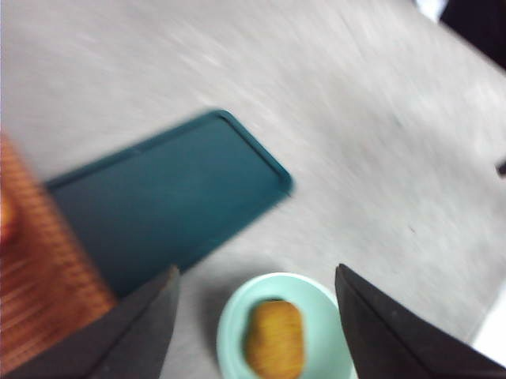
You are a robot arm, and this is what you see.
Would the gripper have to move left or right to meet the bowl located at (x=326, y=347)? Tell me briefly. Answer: The answer is right.
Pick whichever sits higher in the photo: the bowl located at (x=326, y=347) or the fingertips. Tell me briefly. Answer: In the photo, the fingertips appear higher than the bowl located at (x=326, y=347).
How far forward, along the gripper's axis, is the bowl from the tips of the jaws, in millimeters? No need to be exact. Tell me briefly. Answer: It's 164 millimeters.
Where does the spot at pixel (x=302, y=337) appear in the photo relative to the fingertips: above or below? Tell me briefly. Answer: The spot at pixel (x=302, y=337) appears below the fingertips in the photo.
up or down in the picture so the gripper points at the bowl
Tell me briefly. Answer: That's a move down.
